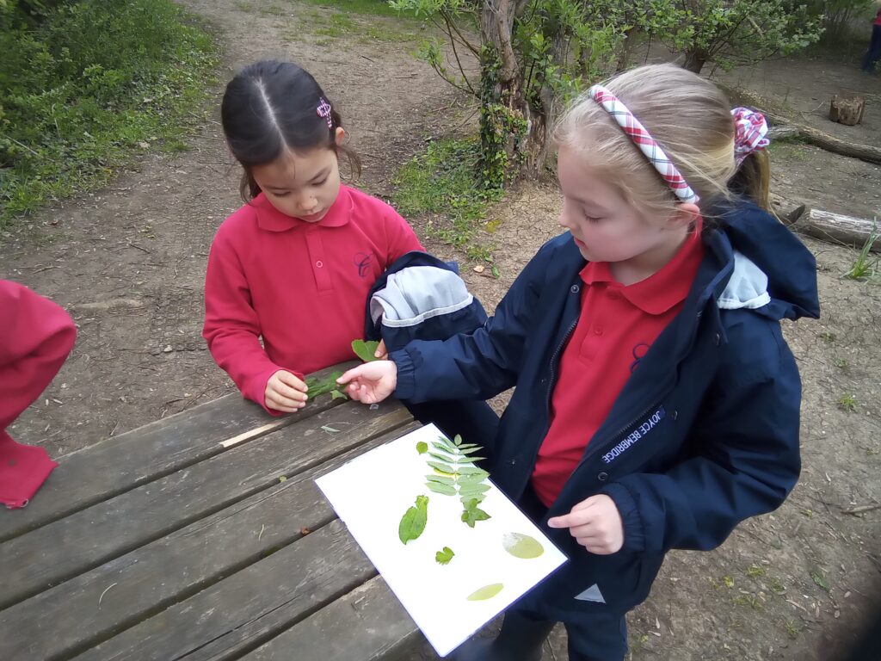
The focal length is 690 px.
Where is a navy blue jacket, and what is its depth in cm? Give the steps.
Position in the image: (662, 413)
Edges: (503, 487), (816, 307)
Span in pixels = √((816 − 503)² + (487 − 307)²) = 361 px
Physical span ≈ 37.6 cm
Depth = focal length × physical span ÷ span in pixels = 690 × 37.6 ÷ 361 = 71.9 cm
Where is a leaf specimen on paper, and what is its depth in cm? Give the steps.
Position in the image: (458, 476)
Edges: (439, 436), (480, 520)
Span in pixels = √((480 − 439)² + (520 − 436)²) = 93 px
Physical span ≈ 10.6 cm
Depth = focal length × physical span ÷ span in pixels = 690 × 10.6 ÷ 93 = 78.6 cm
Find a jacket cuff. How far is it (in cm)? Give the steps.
Position in the image: (627, 515)
Edges: (615, 482), (641, 551)
Span in pixels = √((641 − 615)² + (551 − 482)²) = 74 px
Physical span ≈ 7.6 cm
Depth = focal length × physical span ÷ span in pixels = 690 × 7.6 ÷ 74 = 70.9 cm
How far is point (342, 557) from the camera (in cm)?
70.4
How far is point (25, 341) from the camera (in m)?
0.789
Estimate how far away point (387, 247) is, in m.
1.037
